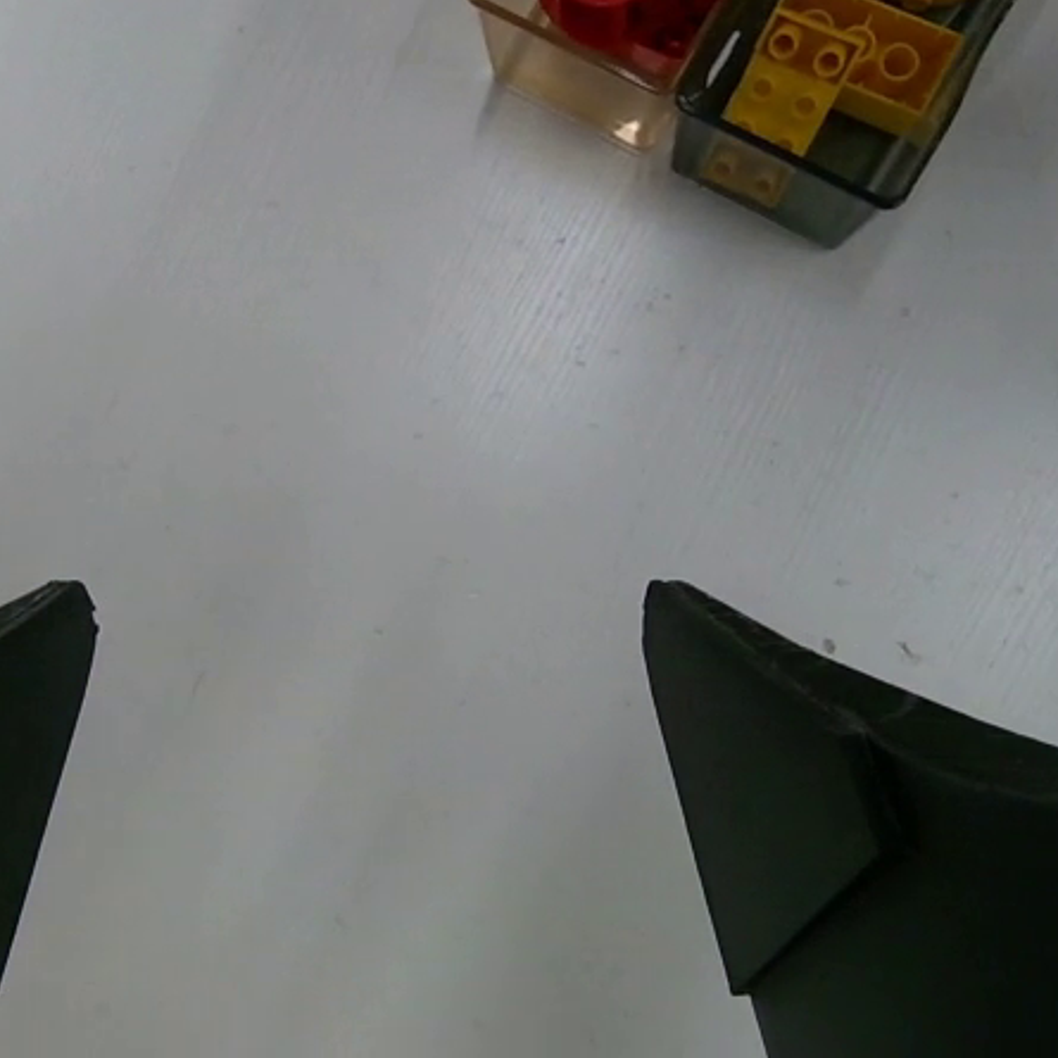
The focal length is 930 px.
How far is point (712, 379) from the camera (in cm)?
36.0
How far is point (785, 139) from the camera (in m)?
0.327
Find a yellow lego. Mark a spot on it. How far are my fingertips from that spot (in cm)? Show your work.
Where the fingertips would meet: at (360, 602), depth ≈ 14.9 cm
Yellow lego: at (804, 58), depth ≈ 33.2 cm
Forward = object depth - fingertip depth = 33.2 - 14.9 = 18.3 cm
Right of the fingertips ≈ 15.3 cm
Down from the fingertips ≈ -17.6 cm
Distance = √(forward² + right² + down²) = √(18.3² + 15.3² + (-17.6)²) = 29.6 cm
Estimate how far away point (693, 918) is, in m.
0.358
